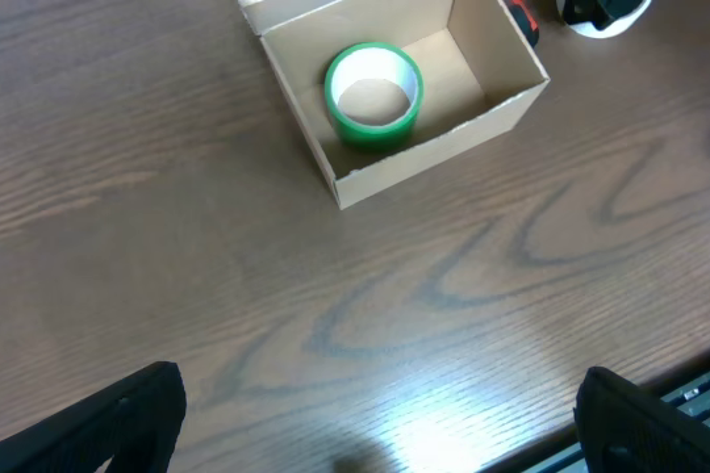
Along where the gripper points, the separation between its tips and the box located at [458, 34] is 16.0 inches.
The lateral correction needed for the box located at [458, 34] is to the right.
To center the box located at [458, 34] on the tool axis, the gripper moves 3.2 inches to the right and 2.6 inches up.
